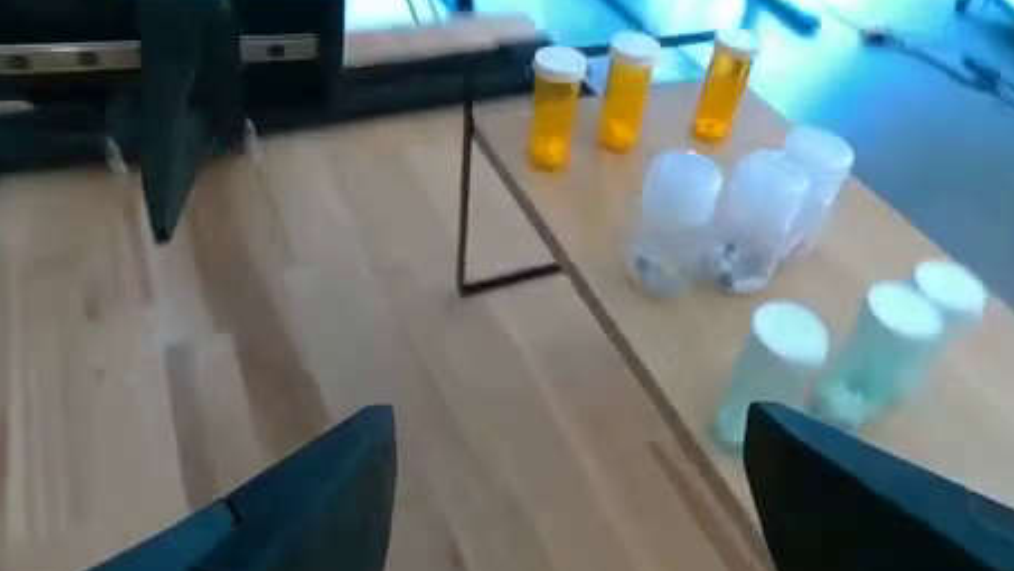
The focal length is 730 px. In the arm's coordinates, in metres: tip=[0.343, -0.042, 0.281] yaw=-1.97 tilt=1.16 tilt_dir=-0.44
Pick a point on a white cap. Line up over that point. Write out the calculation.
White cap: pixel (686, 175)
Where the gripper would land: below the picture
Gap right in the picture: about 0.068 m
Gap up in the picture: about 0.192 m
Picture right, in the arm's axes = (cos(yaw), sin(yaw)) = (cos(-1.97), sin(-1.97)) = (-0.389, -0.921)
Picture up, in the arm's axes = (-sin(yaw), cos(yaw)) = (0.921, -0.389)
Move = gap right * picture right + gap up * picture up = 0.068 * (-0.389, -0.921) + 0.192 * (0.921, -0.389) = (0.150, -0.137) m
Target = tip + move = (0.343, -0.042) + (0.150, -0.137) = (0.493, -0.179) m
Distance to move = sqrt(0.150^2 + (-0.137)^2) = 0.203 m
Lined up already (within 0.02 m)? 0.203 >= 0.02, so no
